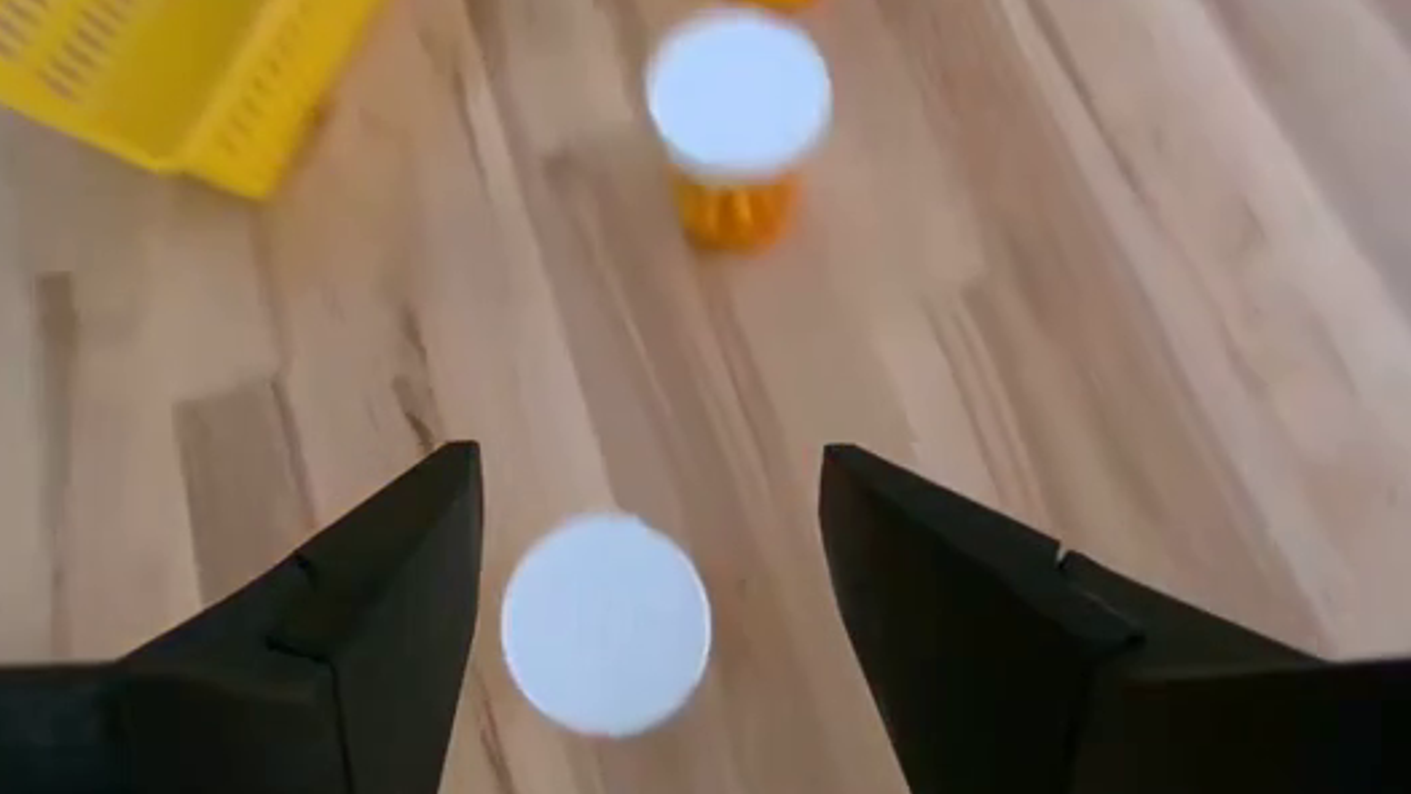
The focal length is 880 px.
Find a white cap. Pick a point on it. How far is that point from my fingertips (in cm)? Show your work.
Where the fingertips would meet: pixel (668, 476), depth ≈ 10.9 cm
White cap: pixel (604, 610), depth ≈ 18.3 cm
Ahead = object depth - fingertip depth = 18.3 - 10.9 = 7.4 cm
Right of the fingertips ≈ -0.6 cm
Down from the fingertips ≈ 4.1 cm
Straight-line distance = sqrt(ahead^2 + right^2 + down^2) = sqrt(7.4^2 + (-0.6)^2 + 4.1^2) = 8.5 cm
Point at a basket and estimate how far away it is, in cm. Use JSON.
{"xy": [151, 17], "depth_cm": 33.1}
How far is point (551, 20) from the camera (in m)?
0.306
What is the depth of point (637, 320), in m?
0.270
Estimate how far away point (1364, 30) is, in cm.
25.9
